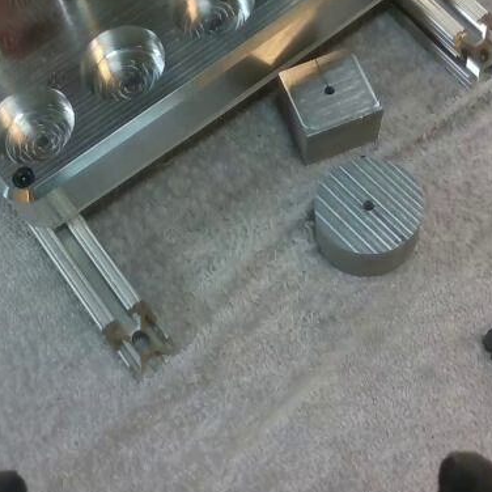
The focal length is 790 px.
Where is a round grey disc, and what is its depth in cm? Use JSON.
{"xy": [370, 202], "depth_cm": 36.8}
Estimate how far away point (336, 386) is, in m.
0.369
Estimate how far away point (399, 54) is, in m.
0.425
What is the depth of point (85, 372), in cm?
38.7
